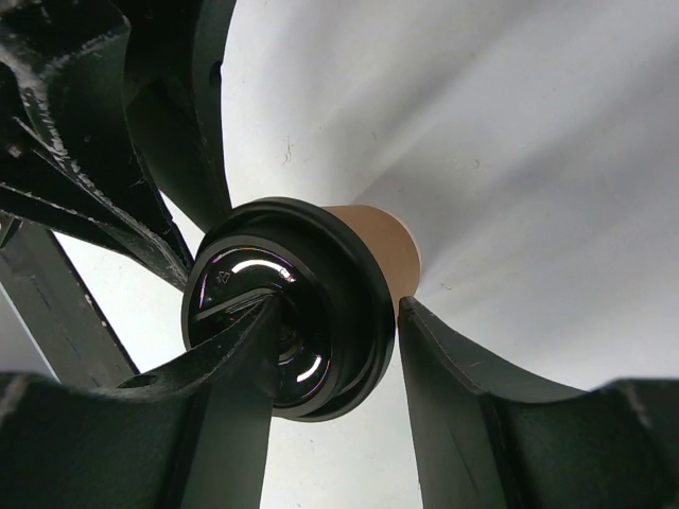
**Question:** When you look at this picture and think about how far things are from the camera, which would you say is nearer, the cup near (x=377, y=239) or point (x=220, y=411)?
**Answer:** point (x=220, y=411)

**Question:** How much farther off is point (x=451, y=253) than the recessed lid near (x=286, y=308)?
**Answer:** approximately 7.5 centimetres

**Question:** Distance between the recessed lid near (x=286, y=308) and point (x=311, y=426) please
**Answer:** approximately 18.1 centimetres

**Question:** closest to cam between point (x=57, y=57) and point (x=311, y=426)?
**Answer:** point (x=57, y=57)

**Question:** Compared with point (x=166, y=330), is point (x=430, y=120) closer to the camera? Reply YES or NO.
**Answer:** YES

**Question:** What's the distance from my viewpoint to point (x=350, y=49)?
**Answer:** approximately 21.9 centimetres

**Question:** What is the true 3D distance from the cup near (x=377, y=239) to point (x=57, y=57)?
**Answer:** approximately 12.5 centimetres

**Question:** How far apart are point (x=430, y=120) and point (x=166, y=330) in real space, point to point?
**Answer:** approximately 26.8 centimetres

